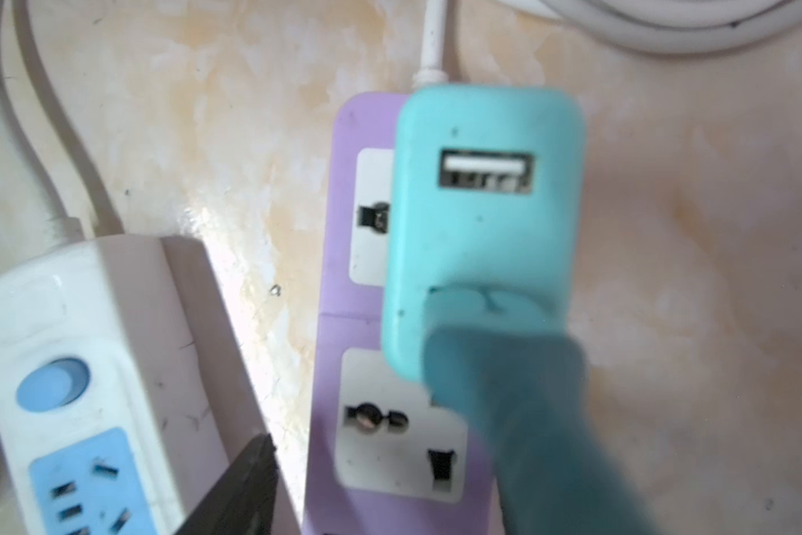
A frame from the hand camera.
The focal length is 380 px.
**If a sensor reports each object's distance from the lens in meters, which reading would be lower, the purple power strip or the teal plug?**
The teal plug.

**A scan reads the image's pixels row by row starting from the bottom. Which does it reach first, the teal plug or the purple power strip?**
The purple power strip.

**Of the purple power strip and the teal plug, is the teal plug the one that isn't nearer the camera?**
No.

